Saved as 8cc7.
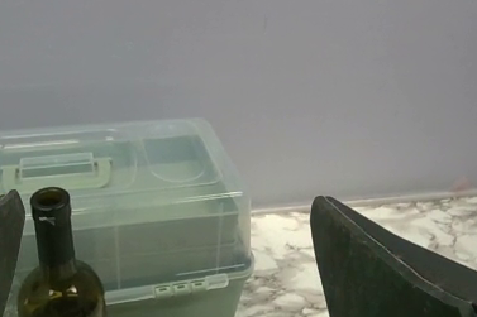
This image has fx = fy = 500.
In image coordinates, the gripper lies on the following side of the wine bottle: right.
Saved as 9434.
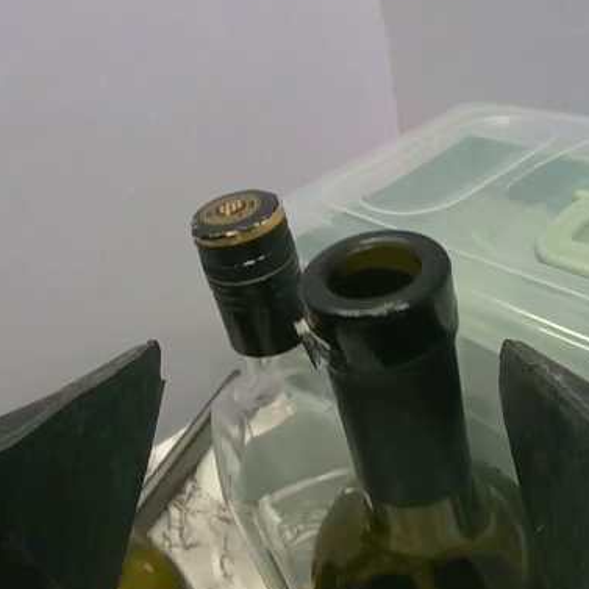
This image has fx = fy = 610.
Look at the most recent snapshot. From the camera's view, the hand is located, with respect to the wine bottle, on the left.
